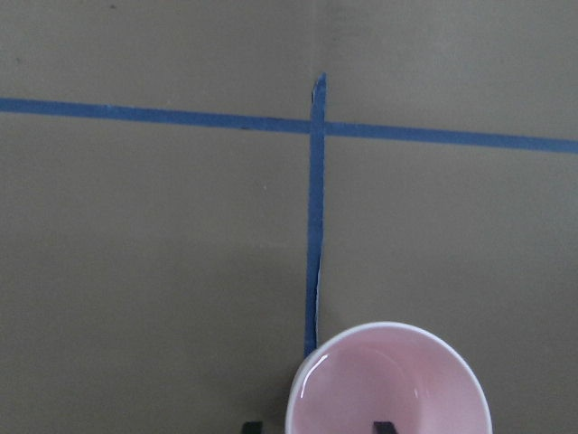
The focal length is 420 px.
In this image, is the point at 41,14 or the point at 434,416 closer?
the point at 434,416

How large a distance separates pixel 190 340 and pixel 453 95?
0.241 meters

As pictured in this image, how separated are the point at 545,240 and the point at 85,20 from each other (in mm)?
342

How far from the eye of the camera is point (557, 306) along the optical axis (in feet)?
0.870

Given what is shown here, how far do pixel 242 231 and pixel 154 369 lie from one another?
9.7 cm

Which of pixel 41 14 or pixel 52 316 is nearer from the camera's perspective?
pixel 52 316

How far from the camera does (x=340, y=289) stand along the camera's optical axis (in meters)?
0.257

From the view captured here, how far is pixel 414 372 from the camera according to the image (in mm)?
251

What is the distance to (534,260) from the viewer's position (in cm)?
27.1

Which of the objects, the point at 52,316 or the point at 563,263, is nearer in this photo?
the point at 52,316

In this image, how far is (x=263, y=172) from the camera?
0.271 m

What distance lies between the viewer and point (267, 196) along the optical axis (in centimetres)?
26.8

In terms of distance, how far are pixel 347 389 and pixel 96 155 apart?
0.211 m

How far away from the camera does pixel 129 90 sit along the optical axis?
27.5 cm

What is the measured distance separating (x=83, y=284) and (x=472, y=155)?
265mm

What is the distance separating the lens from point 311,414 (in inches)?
9.65

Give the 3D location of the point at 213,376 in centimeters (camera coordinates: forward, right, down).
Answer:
(25.2, -4.6, 9.4)

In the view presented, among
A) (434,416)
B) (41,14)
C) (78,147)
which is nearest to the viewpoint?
(434,416)

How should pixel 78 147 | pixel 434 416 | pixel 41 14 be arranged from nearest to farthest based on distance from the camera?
pixel 434 416 < pixel 78 147 < pixel 41 14

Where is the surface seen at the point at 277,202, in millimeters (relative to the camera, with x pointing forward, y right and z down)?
(267, -7, -11)

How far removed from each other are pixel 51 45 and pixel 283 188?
18.3 centimetres

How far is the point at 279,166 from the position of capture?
272 mm

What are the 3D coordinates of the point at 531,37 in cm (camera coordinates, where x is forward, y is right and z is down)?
(31.2, 18.1, -13.6)
